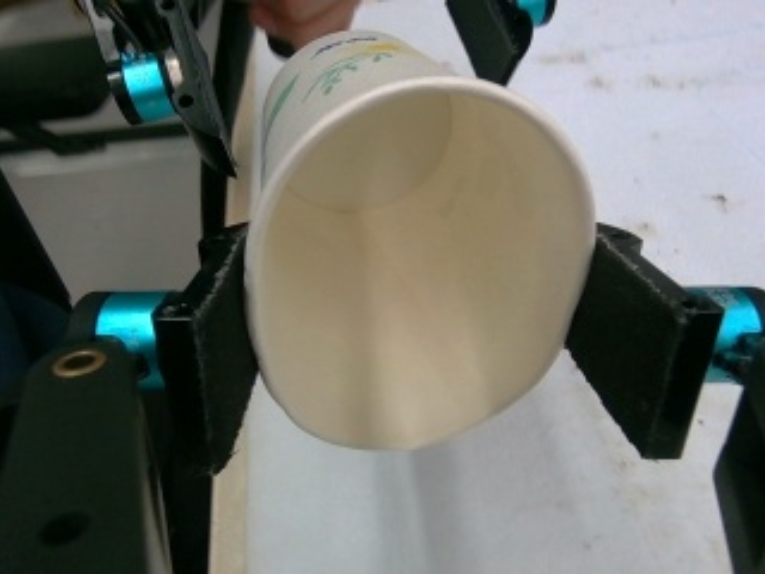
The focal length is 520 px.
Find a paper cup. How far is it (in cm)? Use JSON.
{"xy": [419, 245], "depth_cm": 13.2}
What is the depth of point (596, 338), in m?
0.091
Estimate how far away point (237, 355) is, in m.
0.084
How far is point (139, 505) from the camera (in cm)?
4.9
